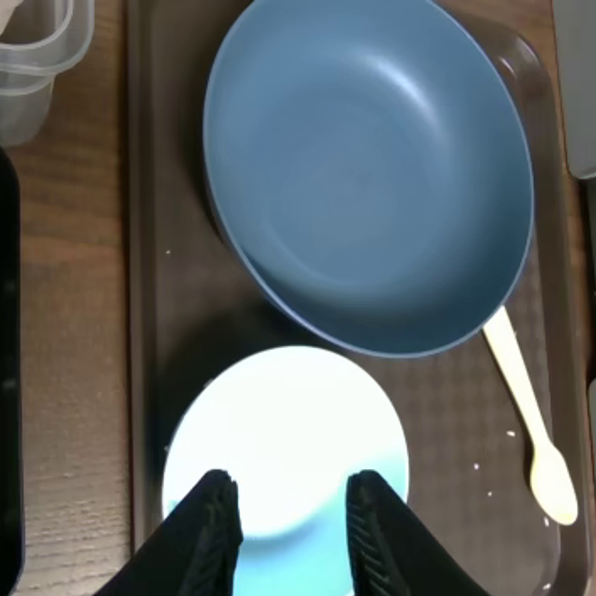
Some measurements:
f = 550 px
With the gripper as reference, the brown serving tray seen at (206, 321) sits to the left.
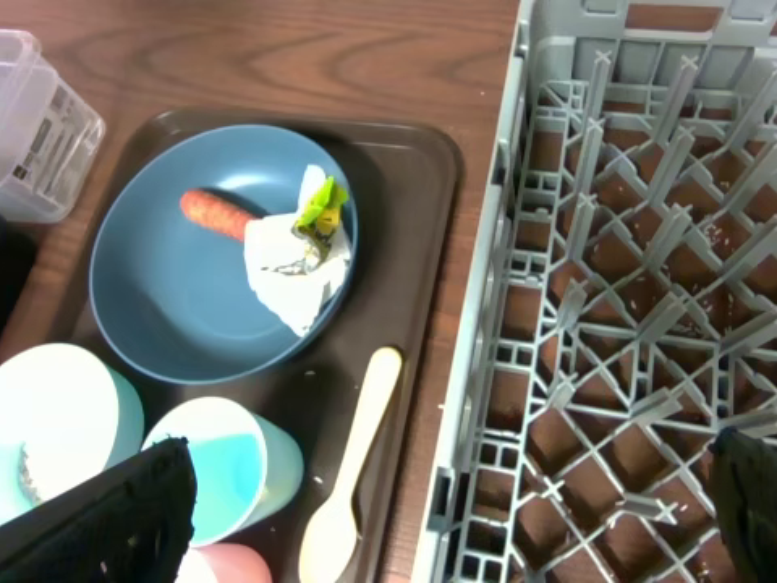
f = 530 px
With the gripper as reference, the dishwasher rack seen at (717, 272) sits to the right.
